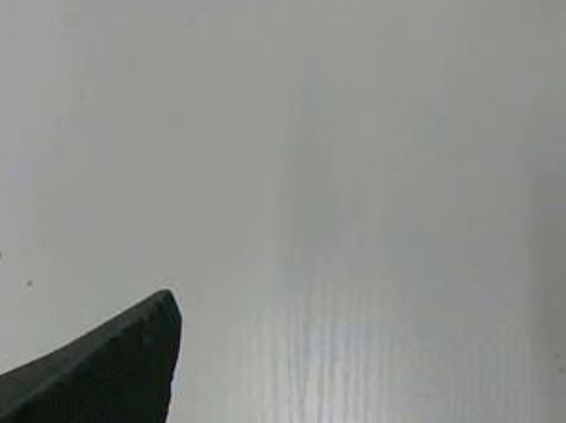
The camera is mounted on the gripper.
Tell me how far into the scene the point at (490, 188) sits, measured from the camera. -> ~11.2 inches
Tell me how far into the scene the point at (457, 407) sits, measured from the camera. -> ~10.8 inches
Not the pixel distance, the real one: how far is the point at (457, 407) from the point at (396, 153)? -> ~4.2 inches
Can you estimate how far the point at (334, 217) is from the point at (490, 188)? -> ~2.6 inches
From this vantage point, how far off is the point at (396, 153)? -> ~11.9 inches
